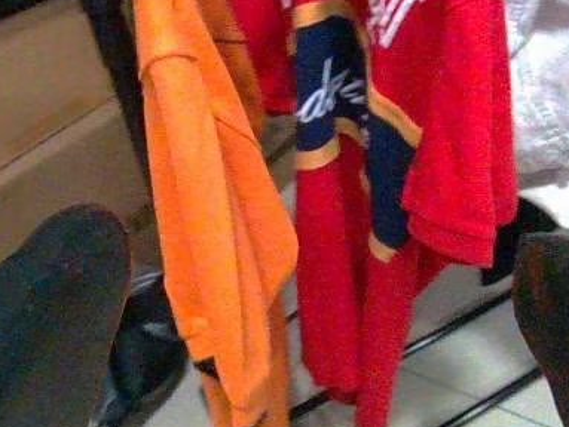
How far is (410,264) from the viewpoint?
0.58 m

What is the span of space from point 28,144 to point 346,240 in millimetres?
597

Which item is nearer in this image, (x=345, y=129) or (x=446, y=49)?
(x=446, y=49)

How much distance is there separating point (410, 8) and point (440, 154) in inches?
4.28

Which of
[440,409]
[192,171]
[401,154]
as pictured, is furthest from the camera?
[440,409]

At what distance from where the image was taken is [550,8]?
51.0 cm

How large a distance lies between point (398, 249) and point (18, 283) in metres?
0.51

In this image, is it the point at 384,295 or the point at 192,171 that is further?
the point at 384,295

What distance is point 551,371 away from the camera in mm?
94

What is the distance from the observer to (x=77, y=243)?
0.275 ft

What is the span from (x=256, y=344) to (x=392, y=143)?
248 millimetres

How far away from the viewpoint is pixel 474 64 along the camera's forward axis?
38.1 centimetres

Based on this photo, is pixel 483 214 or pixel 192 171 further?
pixel 483 214

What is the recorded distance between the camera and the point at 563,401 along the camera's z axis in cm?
9.1

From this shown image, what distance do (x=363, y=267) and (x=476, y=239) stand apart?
0.832 feet

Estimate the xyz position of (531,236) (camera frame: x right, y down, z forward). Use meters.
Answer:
(0.041, 0.004, 0.102)

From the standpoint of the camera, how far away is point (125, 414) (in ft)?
3.14

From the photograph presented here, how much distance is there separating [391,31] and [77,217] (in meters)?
0.40

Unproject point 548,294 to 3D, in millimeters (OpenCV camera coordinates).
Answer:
(40, 12, 93)

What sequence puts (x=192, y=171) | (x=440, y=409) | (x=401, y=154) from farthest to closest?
(x=440, y=409) > (x=401, y=154) > (x=192, y=171)

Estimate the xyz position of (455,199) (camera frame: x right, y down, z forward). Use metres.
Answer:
(0.116, -0.010, 0.416)

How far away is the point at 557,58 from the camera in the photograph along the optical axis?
1.712 ft

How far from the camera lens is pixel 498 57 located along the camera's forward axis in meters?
0.39
